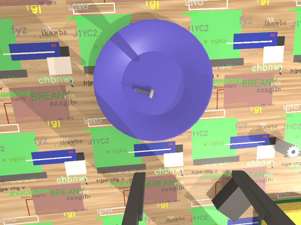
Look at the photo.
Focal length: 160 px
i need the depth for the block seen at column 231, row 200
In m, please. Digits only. 0.249
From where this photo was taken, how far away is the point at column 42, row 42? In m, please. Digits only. 0.212
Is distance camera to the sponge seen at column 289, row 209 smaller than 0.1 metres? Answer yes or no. no
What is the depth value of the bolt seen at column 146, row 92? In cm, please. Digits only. 22.1
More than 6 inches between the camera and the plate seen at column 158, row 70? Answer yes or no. yes
